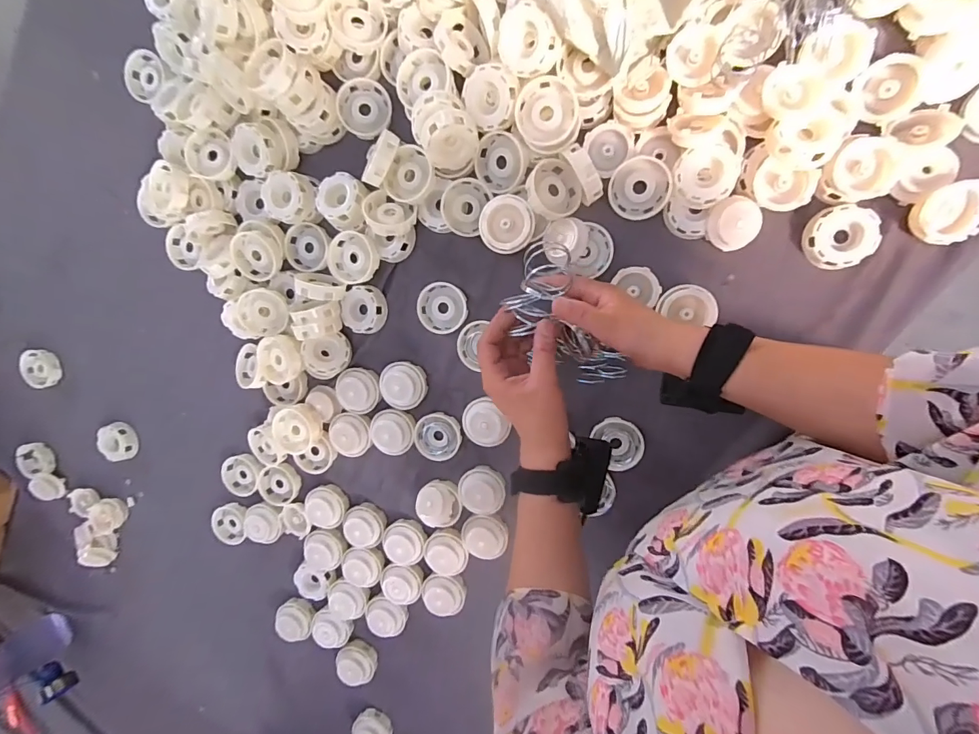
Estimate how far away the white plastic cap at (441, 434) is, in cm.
57.3
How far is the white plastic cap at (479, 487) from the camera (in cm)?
56.3
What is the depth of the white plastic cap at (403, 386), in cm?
56.4
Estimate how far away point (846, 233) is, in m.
0.421
